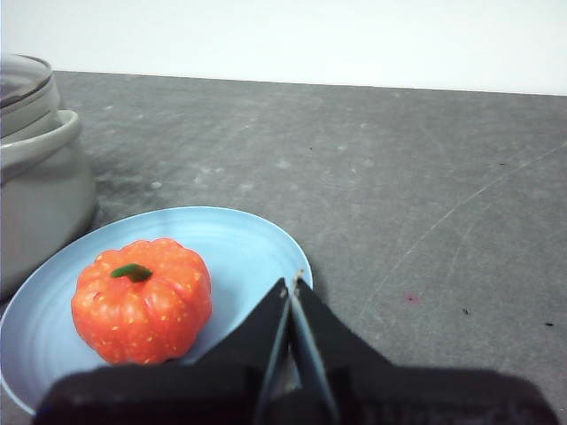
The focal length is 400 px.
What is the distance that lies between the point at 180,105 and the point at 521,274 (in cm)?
55.3

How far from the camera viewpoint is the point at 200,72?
2.647 ft

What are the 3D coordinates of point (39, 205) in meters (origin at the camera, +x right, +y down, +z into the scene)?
(-0.176, -0.004, 0.281)

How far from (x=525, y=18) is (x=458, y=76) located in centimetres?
12.3

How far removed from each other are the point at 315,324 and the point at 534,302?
0.254 m

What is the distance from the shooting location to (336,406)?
0.068m

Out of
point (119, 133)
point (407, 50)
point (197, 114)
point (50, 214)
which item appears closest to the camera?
point (50, 214)

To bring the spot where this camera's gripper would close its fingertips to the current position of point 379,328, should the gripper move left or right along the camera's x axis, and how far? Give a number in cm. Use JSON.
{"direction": "right", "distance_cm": 6.0}

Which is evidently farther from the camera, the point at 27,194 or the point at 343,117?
the point at 343,117

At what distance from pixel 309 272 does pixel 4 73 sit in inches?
13.07

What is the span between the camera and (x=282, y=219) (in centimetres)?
38.0

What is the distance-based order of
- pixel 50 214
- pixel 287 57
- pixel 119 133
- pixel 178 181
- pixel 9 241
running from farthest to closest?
pixel 287 57, pixel 119 133, pixel 178 181, pixel 50 214, pixel 9 241

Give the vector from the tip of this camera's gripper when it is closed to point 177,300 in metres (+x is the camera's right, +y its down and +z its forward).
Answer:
(-0.063, 0.024, 0.090)

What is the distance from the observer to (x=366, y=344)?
87mm

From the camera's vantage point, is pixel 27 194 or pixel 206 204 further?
pixel 206 204

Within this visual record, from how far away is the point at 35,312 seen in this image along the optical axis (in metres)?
0.273

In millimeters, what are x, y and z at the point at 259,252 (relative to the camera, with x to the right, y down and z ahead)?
(-26, 34, 325)

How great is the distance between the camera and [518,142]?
1.644 ft

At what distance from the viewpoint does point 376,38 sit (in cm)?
69.0

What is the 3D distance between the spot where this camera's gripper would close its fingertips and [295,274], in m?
0.161

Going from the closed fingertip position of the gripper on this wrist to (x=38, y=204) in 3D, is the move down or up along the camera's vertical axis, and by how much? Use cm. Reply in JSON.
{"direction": "up", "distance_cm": 3.1}

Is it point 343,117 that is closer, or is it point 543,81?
point 343,117

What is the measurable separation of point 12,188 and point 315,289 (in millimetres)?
216

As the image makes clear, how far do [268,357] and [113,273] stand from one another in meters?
0.176

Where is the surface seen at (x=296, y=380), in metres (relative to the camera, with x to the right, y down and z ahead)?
(0.002, 0.051, 0.120)

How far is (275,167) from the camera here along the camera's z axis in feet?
1.536

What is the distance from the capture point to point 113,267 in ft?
0.790
